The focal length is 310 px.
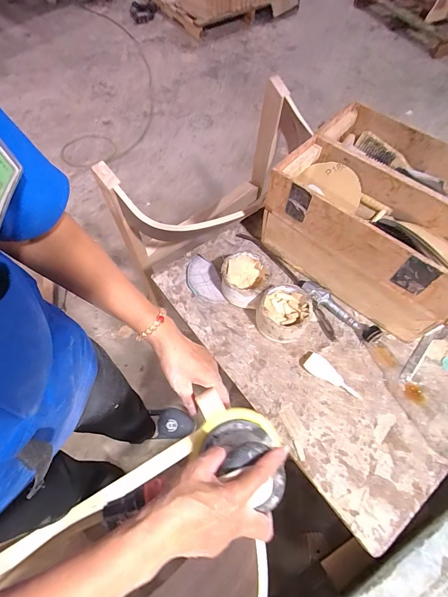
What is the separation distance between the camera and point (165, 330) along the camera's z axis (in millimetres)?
402

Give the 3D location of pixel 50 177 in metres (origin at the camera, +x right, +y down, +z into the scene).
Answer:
(-0.152, -0.106, 0.271)

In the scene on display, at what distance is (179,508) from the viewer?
27.5 cm

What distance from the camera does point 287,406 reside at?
470 millimetres

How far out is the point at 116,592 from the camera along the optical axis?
0.811 ft

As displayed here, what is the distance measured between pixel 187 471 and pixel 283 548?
758mm

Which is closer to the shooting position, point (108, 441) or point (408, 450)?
point (408, 450)

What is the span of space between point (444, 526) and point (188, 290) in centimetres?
48.6

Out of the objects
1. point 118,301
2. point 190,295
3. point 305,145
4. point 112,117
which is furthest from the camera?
point 112,117

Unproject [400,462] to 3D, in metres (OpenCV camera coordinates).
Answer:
(0.248, 0.230, 0.433)

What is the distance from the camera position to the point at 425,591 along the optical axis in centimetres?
35.1

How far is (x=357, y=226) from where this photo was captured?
41.6cm

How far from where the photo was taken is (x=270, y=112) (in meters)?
0.83

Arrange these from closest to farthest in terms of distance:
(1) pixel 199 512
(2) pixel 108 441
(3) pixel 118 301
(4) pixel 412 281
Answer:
(1) pixel 199 512 < (3) pixel 118 301 < (4) pixel 412 281 < (2) pixel 108 441

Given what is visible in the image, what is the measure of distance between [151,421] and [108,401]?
0.55 m

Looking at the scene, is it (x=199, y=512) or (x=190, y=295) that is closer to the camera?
(x=199, y=512)

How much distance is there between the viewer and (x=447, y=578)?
357 mm

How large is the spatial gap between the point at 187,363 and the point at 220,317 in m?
0.15

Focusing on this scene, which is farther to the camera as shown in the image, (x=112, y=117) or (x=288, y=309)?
(x=112, y=117)

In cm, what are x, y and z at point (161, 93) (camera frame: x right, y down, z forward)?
(-39.5, -130.5, 196.6)

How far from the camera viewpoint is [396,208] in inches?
19.05

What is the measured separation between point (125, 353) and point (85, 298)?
0.87 meters

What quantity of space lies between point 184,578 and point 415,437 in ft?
1.24
